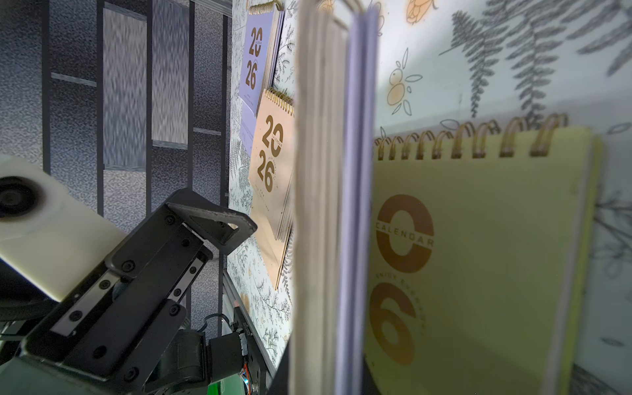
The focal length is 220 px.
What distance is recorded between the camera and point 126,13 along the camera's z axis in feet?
1.778

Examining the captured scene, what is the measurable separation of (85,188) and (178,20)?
46.8 centimetres

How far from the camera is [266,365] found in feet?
1.094

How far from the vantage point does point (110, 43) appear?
53.3 centimetres

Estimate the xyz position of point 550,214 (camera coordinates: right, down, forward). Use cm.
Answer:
(7.4, 0.4, 7.0)

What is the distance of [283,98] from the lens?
25.5 centimetres

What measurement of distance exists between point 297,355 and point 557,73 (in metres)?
0.122

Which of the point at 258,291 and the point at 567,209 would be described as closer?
the point at 567,209

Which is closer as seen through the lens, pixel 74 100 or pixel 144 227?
pixel 144 227

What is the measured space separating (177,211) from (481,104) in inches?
8.27

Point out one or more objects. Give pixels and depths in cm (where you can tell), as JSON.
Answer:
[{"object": "peach calendar", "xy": [273, 171], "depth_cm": 26.4}, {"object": "yellow-green cover", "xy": [479, 256]}]

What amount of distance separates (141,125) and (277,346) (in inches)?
24.03

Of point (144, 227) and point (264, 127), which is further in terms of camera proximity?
point (264, 127)

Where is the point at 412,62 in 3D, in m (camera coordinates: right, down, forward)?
(0.052, -0.071, 0.123)

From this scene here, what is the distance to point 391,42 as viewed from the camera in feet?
0.445

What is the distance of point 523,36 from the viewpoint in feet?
0.274

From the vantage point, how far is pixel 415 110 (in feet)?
0.400

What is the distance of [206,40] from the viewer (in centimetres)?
63.1
